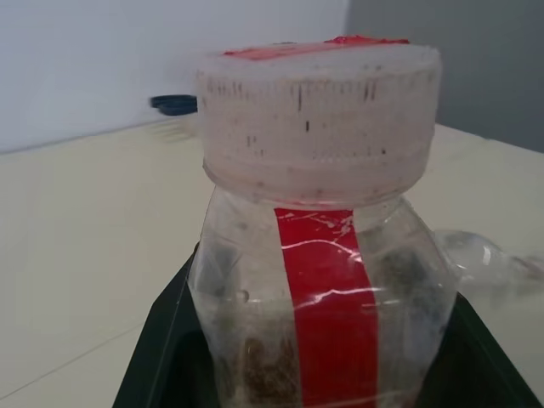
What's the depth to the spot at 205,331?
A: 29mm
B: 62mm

B

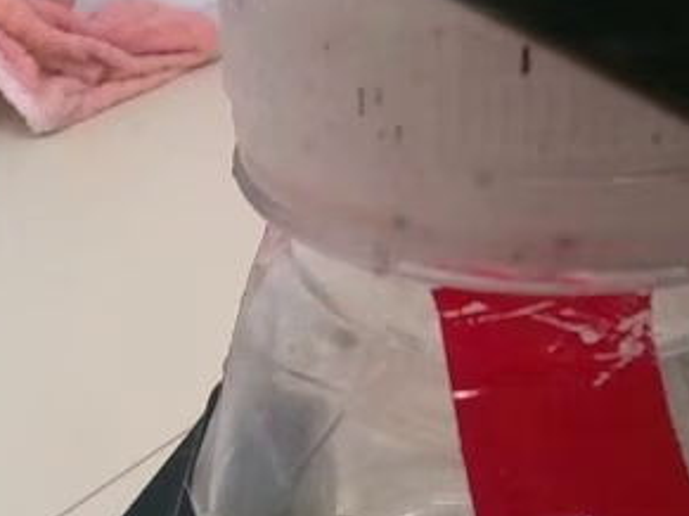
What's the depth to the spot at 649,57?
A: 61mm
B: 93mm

A

